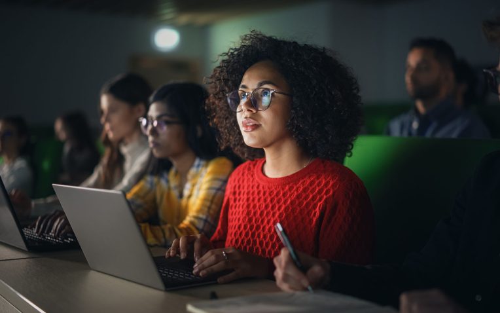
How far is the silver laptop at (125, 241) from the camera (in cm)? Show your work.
Edges: (53, 186), (214, 282)
Physical span ≈ 35.0 cm
Span in the image = √((214 − 53)² + (282 − 186)²) = 187 px
Focal length ≈ 570 px
Depth = focal length × physical span / span in the image = 570 × 35.0 / 187 = 106.7 cm
